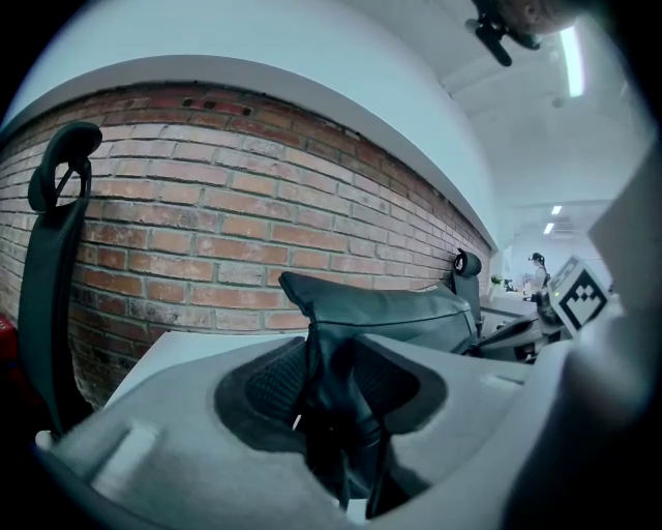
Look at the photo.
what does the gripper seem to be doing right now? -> It seems to be gripping or handling a dark, leather-like item above a white table.
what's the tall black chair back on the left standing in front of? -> the brick wall
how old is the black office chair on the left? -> Can't tell its age from a photo.
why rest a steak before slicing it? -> so it keeps more of its juices
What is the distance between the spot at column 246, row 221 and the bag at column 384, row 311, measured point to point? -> 370 millimeters
